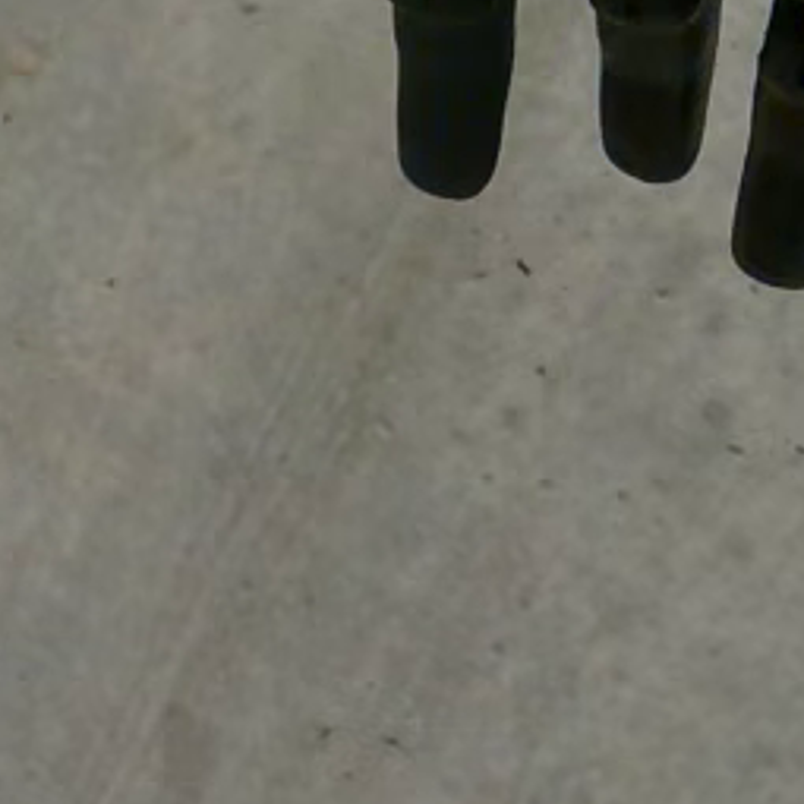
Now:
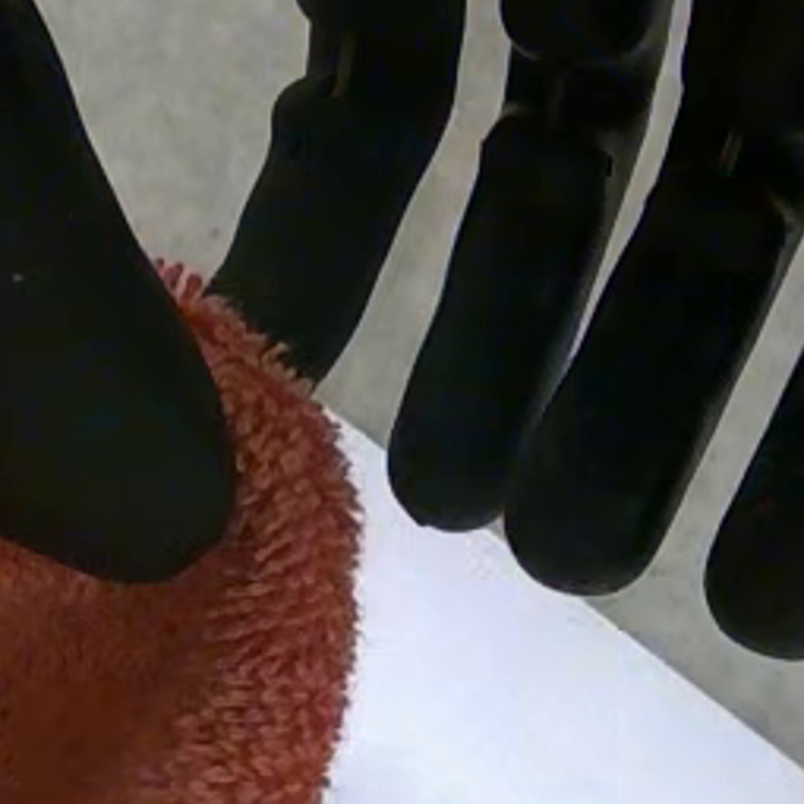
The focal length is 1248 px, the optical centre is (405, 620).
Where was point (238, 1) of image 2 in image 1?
[39, 595]
